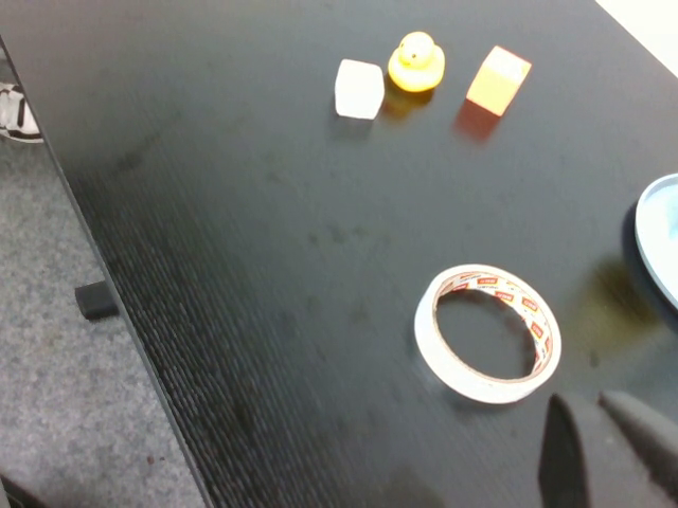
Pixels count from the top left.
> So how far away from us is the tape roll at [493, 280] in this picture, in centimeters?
42 centimeters.
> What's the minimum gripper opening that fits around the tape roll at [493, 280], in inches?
3 inches.
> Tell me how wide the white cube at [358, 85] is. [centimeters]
4 centimeters.
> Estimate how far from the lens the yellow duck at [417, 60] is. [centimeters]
50 centimeters.
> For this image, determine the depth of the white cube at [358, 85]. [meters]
0.47 meters.
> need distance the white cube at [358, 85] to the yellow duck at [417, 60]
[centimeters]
6 centimeters.
